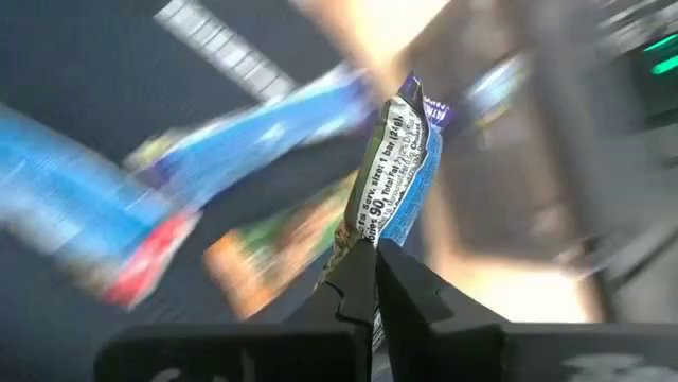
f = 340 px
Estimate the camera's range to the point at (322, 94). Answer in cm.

From the lens, the point at (322, 94) is about 23.3 cm away.

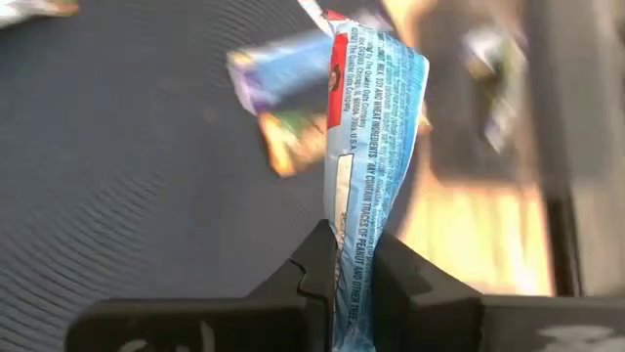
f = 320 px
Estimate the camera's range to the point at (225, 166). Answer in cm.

From the lens, the point at (225, 166) is about 22.7 cm away.

